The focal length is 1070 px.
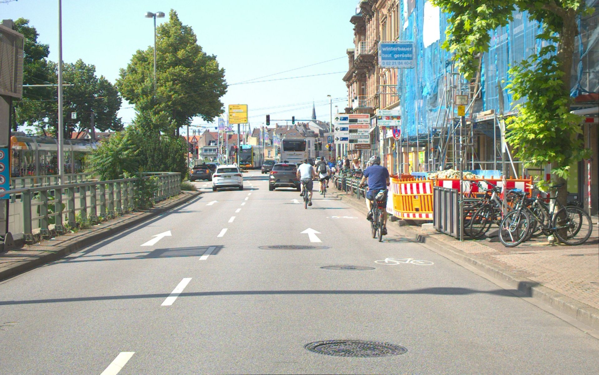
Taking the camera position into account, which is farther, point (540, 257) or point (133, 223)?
point (133, 223)

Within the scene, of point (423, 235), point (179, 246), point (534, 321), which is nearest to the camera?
point (534, 321)

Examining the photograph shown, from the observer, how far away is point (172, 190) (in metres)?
45.7

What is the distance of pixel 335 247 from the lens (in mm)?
19866

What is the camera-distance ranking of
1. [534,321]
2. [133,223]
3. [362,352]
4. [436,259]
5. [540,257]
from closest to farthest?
[362,352] → [534,321] → [540,257] → [436,259] → [133,223]

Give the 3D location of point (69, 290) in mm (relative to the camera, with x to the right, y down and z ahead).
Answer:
(-2937, 1365, 13755)

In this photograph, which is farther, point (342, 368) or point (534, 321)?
point (534, 321)

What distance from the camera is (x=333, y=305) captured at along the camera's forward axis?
38.7ft

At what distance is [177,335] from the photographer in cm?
977

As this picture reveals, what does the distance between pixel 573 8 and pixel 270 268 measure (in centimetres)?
897

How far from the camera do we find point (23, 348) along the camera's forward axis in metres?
9.18

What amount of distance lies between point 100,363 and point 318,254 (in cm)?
1024

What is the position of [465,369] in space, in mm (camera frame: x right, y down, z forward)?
(1284, 1407, 8177)

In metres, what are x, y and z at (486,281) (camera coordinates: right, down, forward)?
(2.54, 1.31, 14.41)

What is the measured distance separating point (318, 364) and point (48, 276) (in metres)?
8.57

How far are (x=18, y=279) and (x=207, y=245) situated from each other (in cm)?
550

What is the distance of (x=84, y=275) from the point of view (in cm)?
1563

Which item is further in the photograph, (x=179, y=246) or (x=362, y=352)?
(x=179, y=246)

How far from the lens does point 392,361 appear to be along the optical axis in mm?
8423

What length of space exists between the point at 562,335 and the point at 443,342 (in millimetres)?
1289

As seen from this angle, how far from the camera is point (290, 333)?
980 cm

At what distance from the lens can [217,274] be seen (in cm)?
1514

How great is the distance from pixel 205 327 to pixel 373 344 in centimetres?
180
